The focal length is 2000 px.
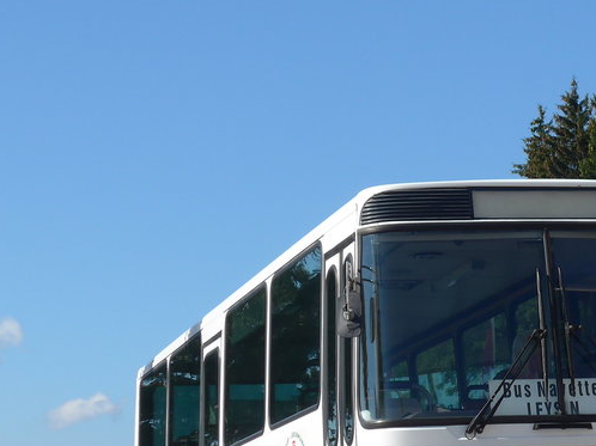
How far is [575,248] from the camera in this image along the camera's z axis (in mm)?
13177

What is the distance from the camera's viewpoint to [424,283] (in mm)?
13017

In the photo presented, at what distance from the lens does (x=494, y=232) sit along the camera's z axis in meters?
13.2

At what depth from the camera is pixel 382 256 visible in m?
13.1

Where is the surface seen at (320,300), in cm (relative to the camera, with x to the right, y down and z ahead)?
(16, 56, 1434)

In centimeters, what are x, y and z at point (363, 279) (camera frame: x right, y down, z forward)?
(43, 37, 1310)

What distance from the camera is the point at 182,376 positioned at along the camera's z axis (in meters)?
20.7

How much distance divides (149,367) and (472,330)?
11.2 meters

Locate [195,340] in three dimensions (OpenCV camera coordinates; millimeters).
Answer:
(-1008, 1160, 19869)

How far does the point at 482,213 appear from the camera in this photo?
43.5ft

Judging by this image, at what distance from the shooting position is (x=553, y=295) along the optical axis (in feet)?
42.6

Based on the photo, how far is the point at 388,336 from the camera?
1289 cm

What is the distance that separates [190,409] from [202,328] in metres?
0.91

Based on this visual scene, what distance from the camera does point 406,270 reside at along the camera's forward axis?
13067 millimetres
